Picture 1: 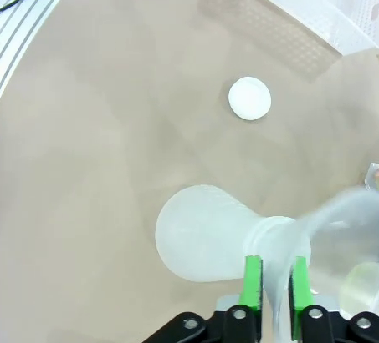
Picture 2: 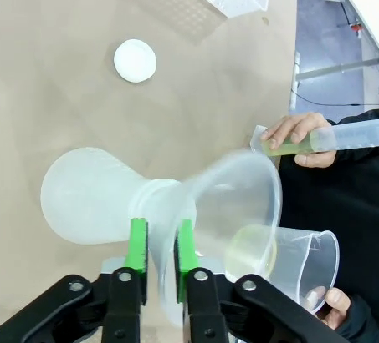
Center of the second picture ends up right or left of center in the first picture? right
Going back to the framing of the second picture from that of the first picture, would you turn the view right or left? right
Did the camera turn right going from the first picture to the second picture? yes
